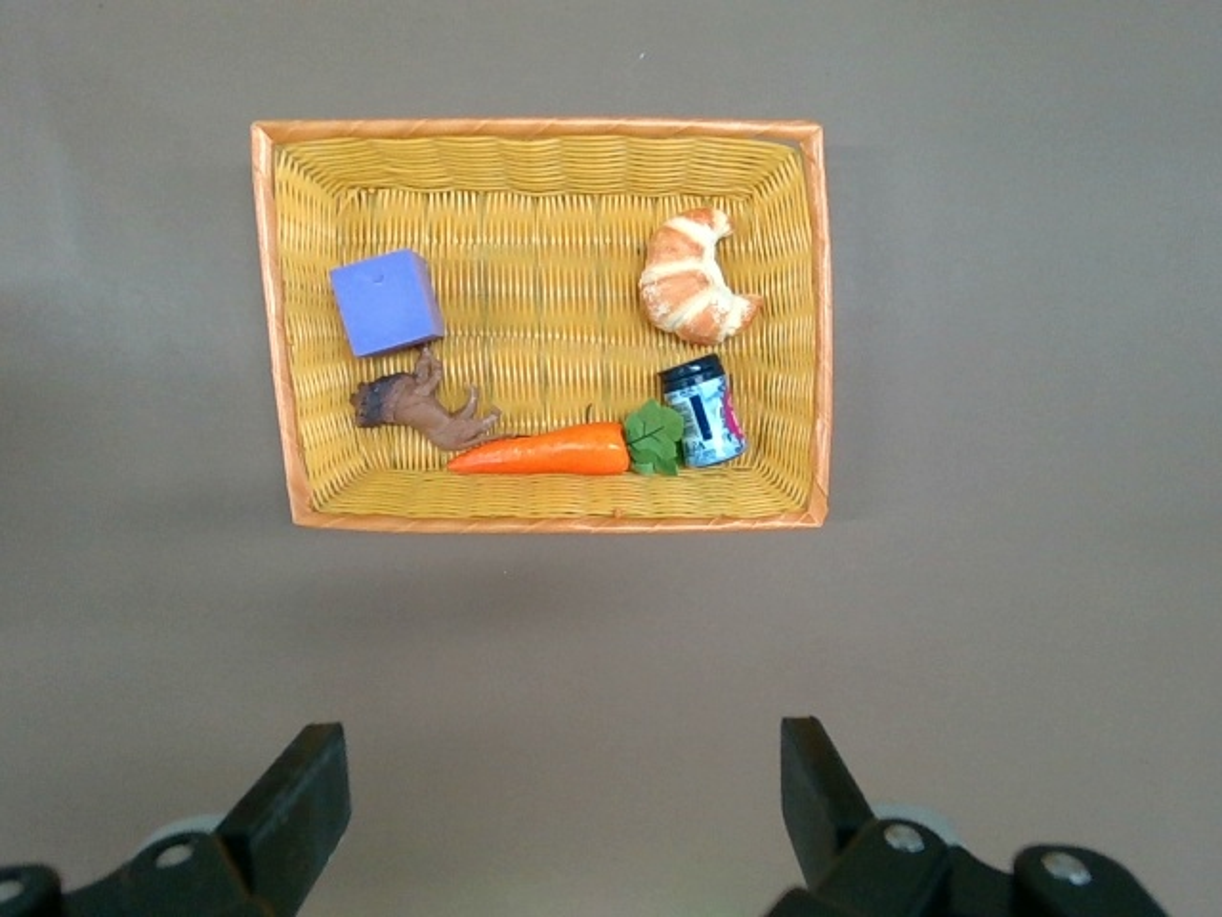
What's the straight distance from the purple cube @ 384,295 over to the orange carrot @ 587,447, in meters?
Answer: roughly 0.179 m
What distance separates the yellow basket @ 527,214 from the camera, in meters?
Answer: It's roughly 0.557 m from the lens.
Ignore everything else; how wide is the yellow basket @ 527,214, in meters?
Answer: Somewhere near 0.387 m.
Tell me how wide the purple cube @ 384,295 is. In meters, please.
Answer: Maybe 0.064 m.
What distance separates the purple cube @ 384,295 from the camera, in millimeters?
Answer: It's 507 mm away.
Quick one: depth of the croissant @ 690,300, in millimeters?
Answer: Around 533 mm.
